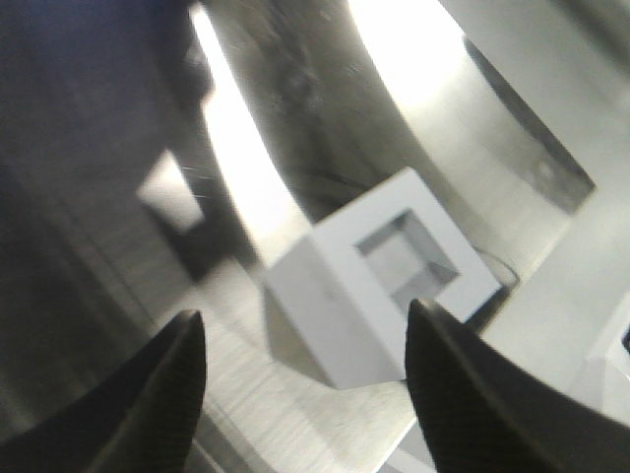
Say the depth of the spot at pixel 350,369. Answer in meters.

0.275 meters.

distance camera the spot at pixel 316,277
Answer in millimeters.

Its depth is about 262 millimeters.

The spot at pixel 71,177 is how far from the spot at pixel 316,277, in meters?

Around 0.154 meters.

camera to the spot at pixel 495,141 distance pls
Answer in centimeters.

Close to 44.8 centimeters.

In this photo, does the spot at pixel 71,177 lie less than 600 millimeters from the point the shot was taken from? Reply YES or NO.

YES.

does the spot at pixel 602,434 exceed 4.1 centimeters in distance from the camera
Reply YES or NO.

YES.

